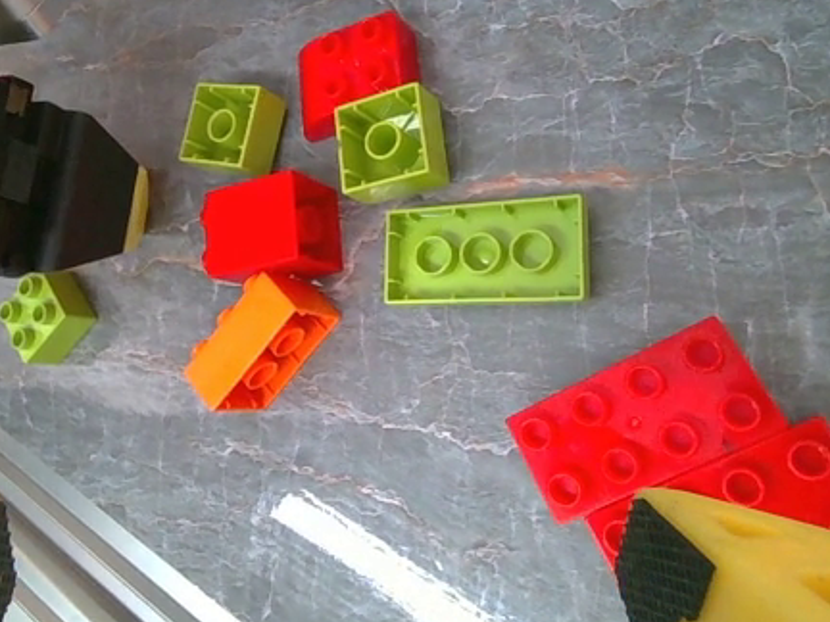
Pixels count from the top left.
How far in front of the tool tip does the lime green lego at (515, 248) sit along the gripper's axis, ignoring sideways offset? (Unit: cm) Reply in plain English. Still 13.9 centimeters.
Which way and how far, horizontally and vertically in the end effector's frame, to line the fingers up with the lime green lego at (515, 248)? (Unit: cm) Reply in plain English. It's 6.3 centimeters right and 3.1 centimeters down in the gripper's frame.
